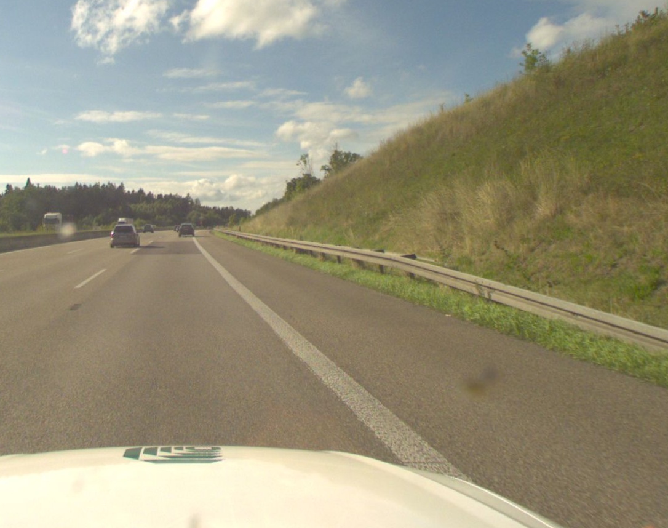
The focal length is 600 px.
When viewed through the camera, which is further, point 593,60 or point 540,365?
point 593,60

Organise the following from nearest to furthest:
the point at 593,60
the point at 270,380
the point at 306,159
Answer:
the point at 270,380
the point at 593,60
the point at 306,159

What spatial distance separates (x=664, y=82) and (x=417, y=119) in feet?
71.8

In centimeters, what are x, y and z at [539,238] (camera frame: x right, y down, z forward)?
(456, -66, 1618)

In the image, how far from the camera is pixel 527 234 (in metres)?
16.7

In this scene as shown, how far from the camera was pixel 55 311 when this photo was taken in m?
9.73

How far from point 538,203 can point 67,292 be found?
1248 centimetres

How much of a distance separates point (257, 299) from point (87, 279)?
6494mm

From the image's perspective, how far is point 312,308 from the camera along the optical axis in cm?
1092

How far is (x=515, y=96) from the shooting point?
109 ft

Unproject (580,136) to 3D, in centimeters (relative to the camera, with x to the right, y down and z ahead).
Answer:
(735, -406, 2165)

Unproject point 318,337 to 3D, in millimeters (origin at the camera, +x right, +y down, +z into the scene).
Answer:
(-292, 959, 8269)

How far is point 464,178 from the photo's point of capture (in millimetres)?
22585

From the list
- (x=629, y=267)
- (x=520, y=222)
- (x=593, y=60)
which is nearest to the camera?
(x=629, y=267)

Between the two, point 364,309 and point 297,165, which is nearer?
point 364,309

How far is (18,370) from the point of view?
5693mm

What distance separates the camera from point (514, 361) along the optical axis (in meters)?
7.26

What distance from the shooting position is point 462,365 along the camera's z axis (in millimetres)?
7008

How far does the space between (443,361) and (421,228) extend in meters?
14.5

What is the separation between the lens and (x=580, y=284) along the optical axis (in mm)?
13036

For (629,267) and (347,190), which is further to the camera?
(347,190)

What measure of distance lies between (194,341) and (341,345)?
1.82 metres

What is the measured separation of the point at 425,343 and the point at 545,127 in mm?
19480
